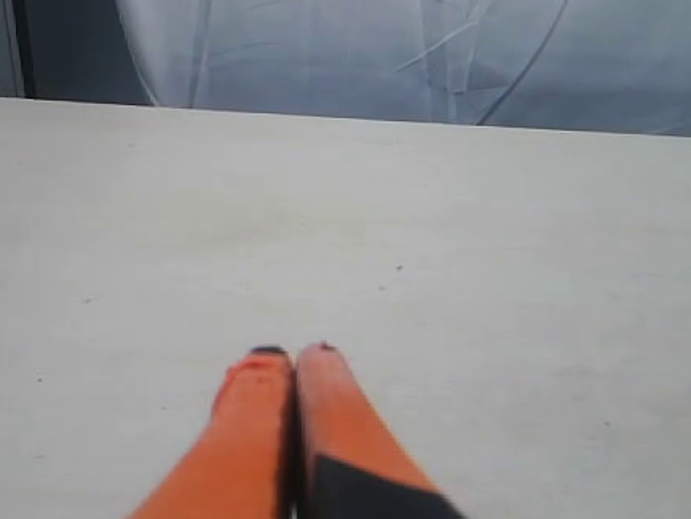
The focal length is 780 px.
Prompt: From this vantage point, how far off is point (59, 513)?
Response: 32.1 centimetres

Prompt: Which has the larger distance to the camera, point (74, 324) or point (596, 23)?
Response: point (596, 23)

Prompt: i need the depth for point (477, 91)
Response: 77.2 centimetres

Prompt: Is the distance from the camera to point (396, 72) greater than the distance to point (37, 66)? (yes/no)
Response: no

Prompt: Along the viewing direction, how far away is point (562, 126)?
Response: 79.6 centimetres

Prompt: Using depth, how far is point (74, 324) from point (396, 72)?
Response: 44.7 centimetres

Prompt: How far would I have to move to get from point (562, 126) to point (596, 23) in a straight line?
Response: 10.6 centimetres

